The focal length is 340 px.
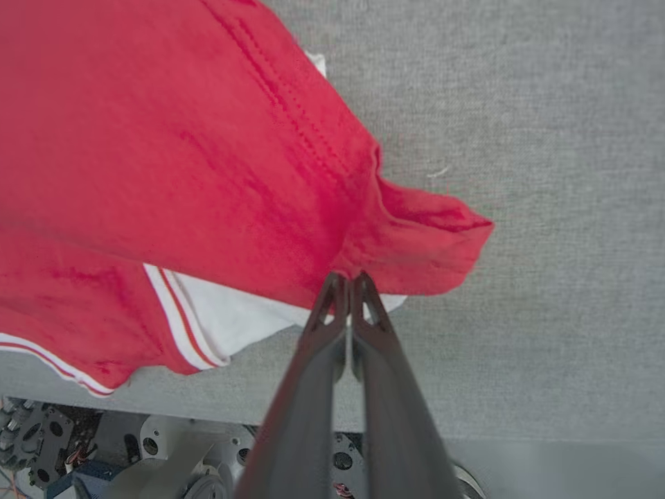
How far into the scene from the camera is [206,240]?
143mm

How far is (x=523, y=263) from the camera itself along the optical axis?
14.1 centimetres

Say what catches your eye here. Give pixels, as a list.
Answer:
- garment (405, 236)

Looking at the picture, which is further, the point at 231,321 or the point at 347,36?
the point at 231,321

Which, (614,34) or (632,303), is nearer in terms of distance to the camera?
(614,34)

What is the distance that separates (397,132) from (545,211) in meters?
0.07

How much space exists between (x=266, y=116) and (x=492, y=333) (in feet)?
0.43

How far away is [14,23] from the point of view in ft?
0.43

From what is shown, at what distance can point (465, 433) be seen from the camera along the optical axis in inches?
6.72

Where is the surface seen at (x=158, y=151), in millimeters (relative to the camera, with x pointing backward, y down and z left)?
(-137, -40, 70)

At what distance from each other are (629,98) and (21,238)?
271 mm

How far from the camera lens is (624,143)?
0.404ft

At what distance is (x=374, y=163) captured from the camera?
124 mm

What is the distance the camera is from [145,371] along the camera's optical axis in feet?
0.62

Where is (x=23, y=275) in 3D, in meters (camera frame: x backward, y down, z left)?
(-0.163, 0.013, 0.151)

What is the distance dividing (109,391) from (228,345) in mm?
73

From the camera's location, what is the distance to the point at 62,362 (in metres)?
0.18
